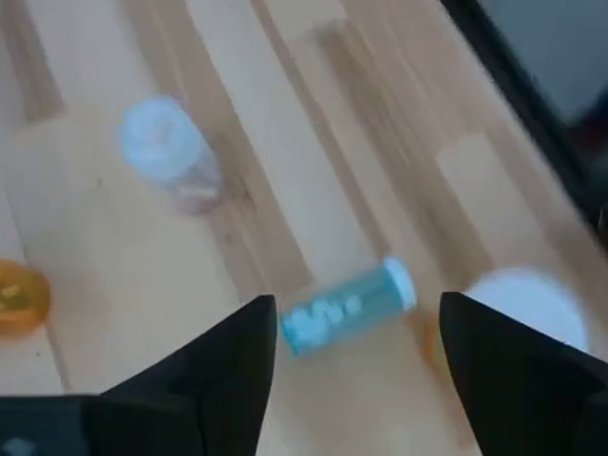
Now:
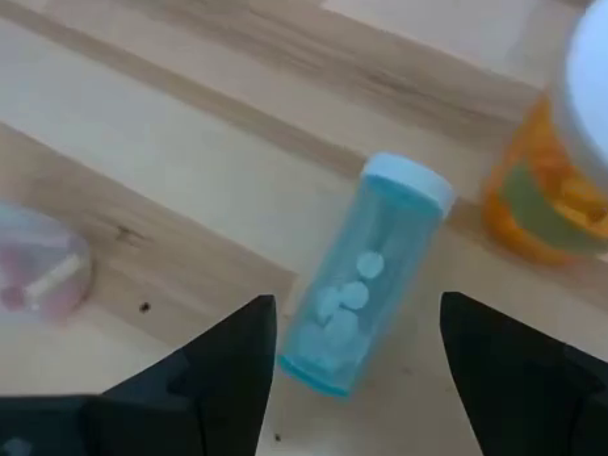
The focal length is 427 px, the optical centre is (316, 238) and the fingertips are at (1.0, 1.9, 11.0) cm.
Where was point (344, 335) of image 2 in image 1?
[316, 326]
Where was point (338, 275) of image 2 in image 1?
[334, 295]
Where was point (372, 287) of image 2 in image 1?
[346, 316]
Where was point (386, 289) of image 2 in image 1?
[352, 323]
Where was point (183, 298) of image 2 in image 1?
[251, 250]
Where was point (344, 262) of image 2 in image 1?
[341, 295]
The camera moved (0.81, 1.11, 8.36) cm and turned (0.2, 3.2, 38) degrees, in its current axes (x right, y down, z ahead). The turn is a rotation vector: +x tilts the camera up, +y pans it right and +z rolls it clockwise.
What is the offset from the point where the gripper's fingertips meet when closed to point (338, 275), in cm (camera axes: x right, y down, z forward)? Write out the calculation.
Same point in image 1: (334, 295)
Lens distortion: small
Corrected for the turn = (334, 295) rotated by (-0.2, -3.2, -38) degrees = (344, 281)
Shift in x = 344 - 338 = 6 px, too small to triangulate
Depth ≈ 11.8 cm
Right of the camera = (x - centre x) × depth / focal length = (338 - 316) × 11.8 / 427 = 0.6 cm
Down from the camera = (y - centre y) × depth / focal length = (275 - 238) × 11.8 / 427 = 1.0 cm
Offset = (right, down, depth) - fingertips = (0.6, 1.0, 11.8) - (1.0, 1.9, 11.0) = (-0.4, -0.9, 0.8) cm
Between the fingers? maybe
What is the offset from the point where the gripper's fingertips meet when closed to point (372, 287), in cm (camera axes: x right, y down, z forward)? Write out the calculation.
Same point in image 1: (346, 316)
Lens distortion: small
Corrected for the turn = (346, 316) rotated by (-0.2, -3.2, -38) degrees = (366, 290)
Shift in x = 366 - 372 = -6 px, too small to triangulate
Depth ≈ 11.5 cm
Right of the camera = (x - centre x) × depth / focal length = (372 - 316) × 11.5 / 427 = 1.5 cm
Down from the camera = (y - centre y) × depth / focal length = (287 - 238) × 11.5 / 427 = 1.3 cm
Offset = (right, down, depth) - fingertips = (1.5, 1.3, 11.5) - (1.0, 1.9, 11.0) = (0.5, -0.6, 0.5) cm
Between the fingers? maybe
